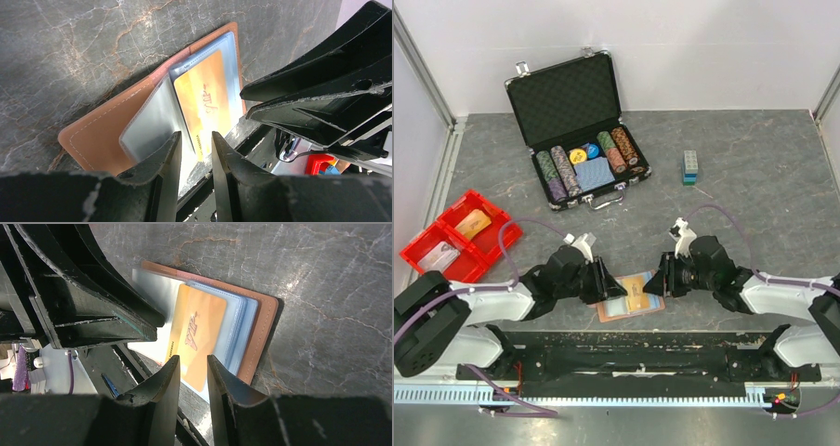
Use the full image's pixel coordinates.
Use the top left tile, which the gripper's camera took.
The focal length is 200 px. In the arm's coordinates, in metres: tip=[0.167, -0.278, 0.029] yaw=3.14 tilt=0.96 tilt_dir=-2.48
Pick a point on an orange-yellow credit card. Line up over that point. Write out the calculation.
Orange-yellow credit card: at (206, 99)
Spot straight below the gripper: (186, 132)
Offset right in the image ≈ 0.023 m
Offset up in the image ≈ 0.022 m
Image right, in the arm's axes = (cos(yaw), sin(yaw)) = (cos(3.14), sin(3.14)) = (-1.000, 0.002)
Image up, in the arm's axes = (-sin(yaw), cos(yaw)) = (-0.002, -1.000)
Move = offset right × image right + offset up × image up = 0.023 × (-1.000, 0.002) + 0.022 × (-0.002, -1.000) = (-0.023, -0.022) m
Goal = tip + move = (0.167, -0.278) + (-0.023, -0.022) = (0.144, -0.300) m
Distance to move = √((-0.023)² + (-0.022)²) = 0.032 m
Already lined up (within 0.02 m)? 0.032 ≥ 0.02, so no
